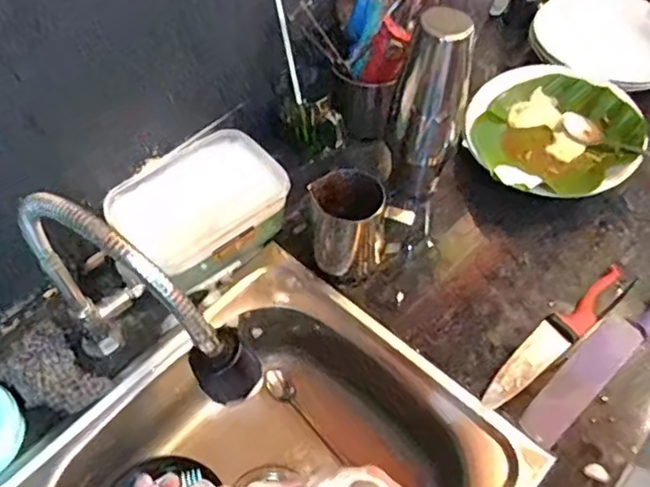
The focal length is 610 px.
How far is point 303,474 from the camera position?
2.351 ft

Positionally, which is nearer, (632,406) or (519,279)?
(632,406)

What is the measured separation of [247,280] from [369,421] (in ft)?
0.740

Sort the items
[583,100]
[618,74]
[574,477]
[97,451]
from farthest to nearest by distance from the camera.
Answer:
[618,74], [583,100], [97,451], [574,477]

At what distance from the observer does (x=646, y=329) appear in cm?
69.7

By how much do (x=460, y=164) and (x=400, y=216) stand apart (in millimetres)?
197

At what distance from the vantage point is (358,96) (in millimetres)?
829

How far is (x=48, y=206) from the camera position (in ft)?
1.417

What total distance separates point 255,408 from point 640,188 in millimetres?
581

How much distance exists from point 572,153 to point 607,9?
28.6 centimetres

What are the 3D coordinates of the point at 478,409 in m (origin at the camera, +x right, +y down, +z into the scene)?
(0.161, 0.174, 0.642)

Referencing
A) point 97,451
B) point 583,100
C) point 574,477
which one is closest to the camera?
point 574,477

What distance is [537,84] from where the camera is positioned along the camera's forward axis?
0.859 metres

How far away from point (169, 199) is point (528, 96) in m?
0.513

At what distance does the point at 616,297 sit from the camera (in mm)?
716

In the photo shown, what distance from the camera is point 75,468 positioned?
0.690 metres

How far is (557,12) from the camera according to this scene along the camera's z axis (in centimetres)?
98.7

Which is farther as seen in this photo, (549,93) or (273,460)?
(549,93)

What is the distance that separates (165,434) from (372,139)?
0.474 meters

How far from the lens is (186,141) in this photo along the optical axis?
0.762 m

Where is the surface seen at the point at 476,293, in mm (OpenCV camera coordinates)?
(181, 60, 729)

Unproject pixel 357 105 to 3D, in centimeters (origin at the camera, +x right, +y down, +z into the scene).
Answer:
(4.4, -18.9, 84.0)
